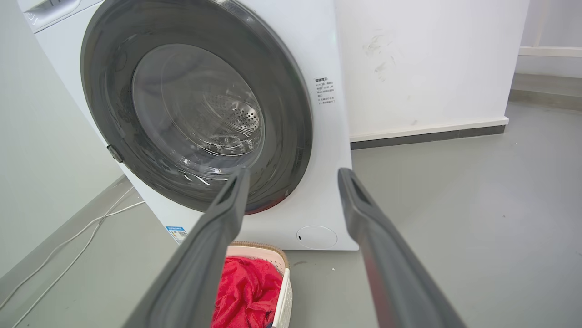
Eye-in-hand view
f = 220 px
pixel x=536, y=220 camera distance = 0.60 m
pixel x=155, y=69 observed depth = 0.44 m
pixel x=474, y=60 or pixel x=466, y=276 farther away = pixel x=474, y=60
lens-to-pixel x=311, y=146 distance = 0.41 m
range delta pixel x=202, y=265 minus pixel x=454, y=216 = -0.61 m
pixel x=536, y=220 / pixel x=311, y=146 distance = 0.72 m
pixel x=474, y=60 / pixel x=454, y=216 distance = 0.60 m
